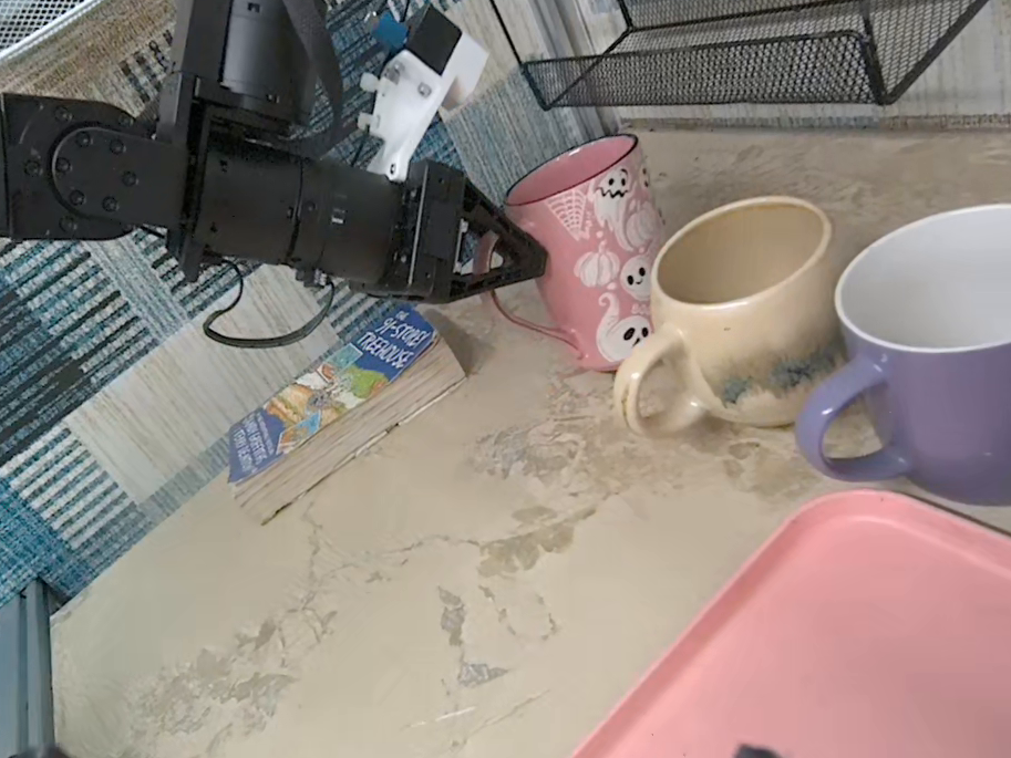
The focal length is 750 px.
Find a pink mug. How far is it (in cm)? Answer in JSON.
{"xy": [581, 201], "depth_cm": 42.7}
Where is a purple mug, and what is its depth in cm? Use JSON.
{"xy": [973, 312], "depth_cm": 33.1}
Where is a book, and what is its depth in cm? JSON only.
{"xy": [390, 372], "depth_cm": 58.2}
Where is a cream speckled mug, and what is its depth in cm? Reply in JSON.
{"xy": [759, 243], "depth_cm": 40.2}
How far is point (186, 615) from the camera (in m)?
0.543
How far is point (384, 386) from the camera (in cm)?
56.9
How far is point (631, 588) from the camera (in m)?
0.369
